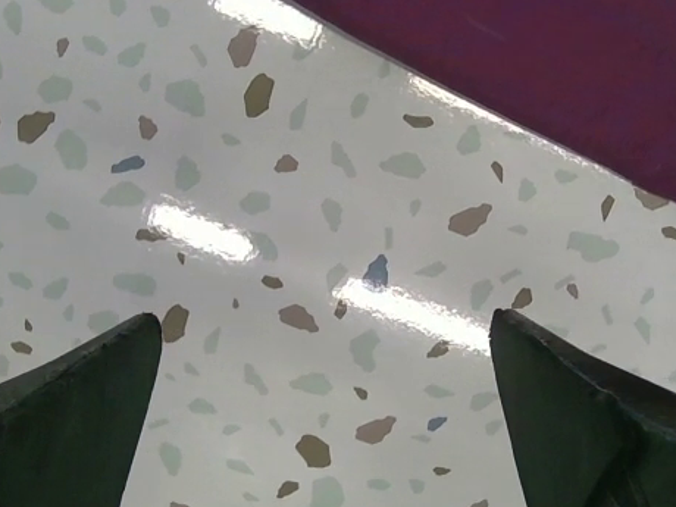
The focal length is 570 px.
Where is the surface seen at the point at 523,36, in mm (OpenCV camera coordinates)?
(84, -98, 251)

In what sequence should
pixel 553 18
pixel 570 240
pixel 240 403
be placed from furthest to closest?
pixel 240 403 > pixel 570 240 > pixel 553 18

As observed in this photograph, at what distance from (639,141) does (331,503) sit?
0.789 feet

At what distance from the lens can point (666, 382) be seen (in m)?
0.29

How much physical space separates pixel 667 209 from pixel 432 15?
0.485ft

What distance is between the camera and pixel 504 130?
0.26 m

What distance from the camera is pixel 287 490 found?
1.011ft

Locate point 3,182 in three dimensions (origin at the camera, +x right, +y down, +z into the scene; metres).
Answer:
(-0.158, -0.033, 0.272)

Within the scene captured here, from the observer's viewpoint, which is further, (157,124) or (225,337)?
(225,337)

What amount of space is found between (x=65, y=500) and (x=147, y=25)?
8.47 inches

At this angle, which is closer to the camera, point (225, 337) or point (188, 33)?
point (188, 33)

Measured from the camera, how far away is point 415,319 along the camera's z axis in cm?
28.6

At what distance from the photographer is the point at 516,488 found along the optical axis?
0.31 m

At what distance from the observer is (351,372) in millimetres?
293

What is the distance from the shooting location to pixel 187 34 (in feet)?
0.84

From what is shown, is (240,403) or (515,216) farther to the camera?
(240,403)

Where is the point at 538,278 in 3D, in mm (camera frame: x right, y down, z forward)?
(99, 12, 280)

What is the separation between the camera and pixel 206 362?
29.2 centimetres

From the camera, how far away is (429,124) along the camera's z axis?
264 mm

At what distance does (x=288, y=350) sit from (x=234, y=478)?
0.253 ft

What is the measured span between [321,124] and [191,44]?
68 millimetres

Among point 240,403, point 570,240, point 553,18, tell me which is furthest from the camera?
point 240,403

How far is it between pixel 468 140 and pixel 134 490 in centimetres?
24.8
